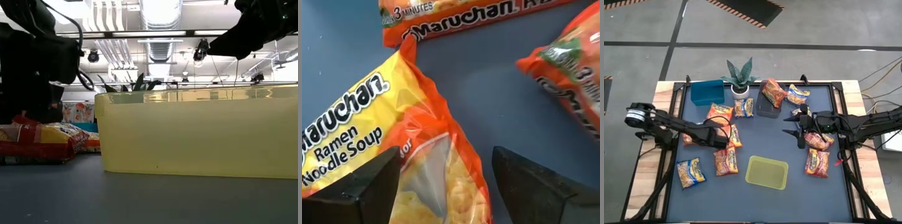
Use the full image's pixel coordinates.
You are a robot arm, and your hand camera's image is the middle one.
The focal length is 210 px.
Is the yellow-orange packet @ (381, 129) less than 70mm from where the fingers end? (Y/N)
Y
